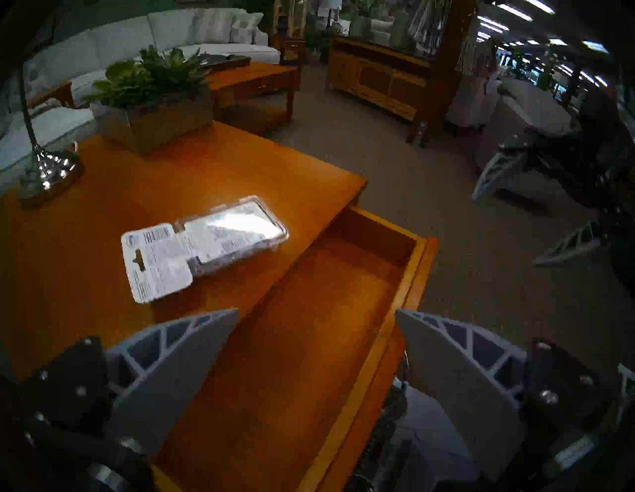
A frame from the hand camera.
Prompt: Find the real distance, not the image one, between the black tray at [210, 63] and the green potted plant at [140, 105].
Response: About 1506 millimetres apart.

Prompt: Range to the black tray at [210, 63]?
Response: 1435 millimetres, roughly.

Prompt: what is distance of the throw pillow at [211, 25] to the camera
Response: Somewhere near 2161 millimetres.

